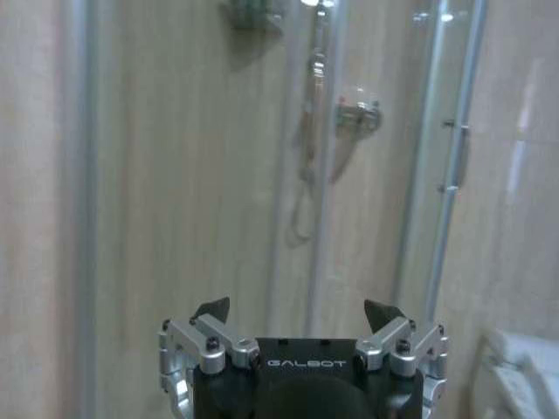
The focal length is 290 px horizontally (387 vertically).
> Taking pixel (51,364) as the reference, how far behind it is pixel (371,247) in depth, in metres? Digits only.
0.76
> How much is the distance from pixel (273,223) to pixel (371,247), in metres? Digits only.
0.47
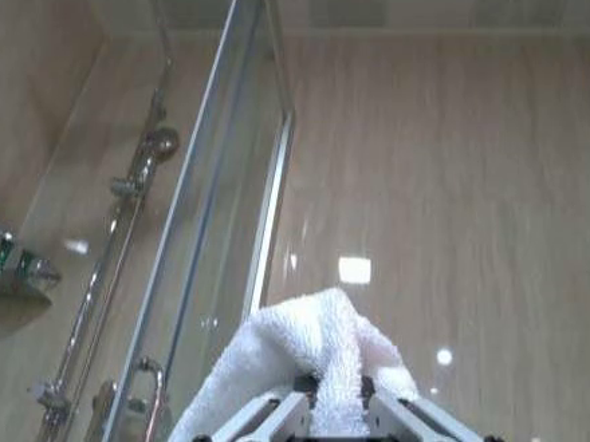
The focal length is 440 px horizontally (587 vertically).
> How much is the distance from pixel (47,354) to pixel (3,437), in metres? Digits only.
0.19
